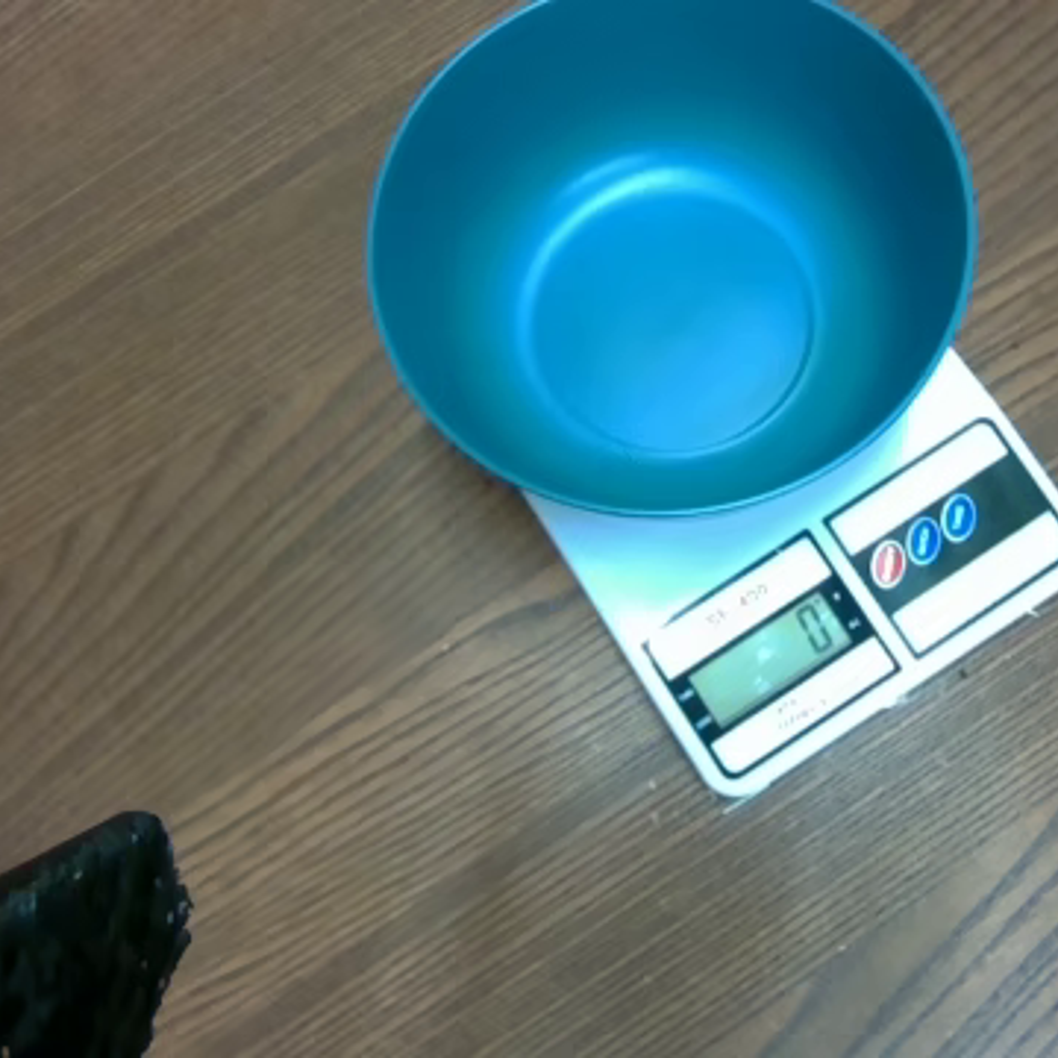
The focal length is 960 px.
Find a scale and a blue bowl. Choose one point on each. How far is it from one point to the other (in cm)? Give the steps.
Scale: pixel (797, 603), depth ≈ 31.7 cm
Blue bowl: pixel (674, 221), depth ≈ 33.4 cm
Gap across the image ≈ 13.8 cm
Depth gap = 33.4 − 31.7 = 1.7 cm
Distance = √(gap across the image² + depth gap²) = √(13.8² + 1.7²) = 13.9 cm
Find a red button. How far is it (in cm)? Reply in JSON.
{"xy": [889, 559], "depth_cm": 31.9}
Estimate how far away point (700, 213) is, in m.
0.334
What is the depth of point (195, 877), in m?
0.329
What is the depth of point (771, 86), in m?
0.305
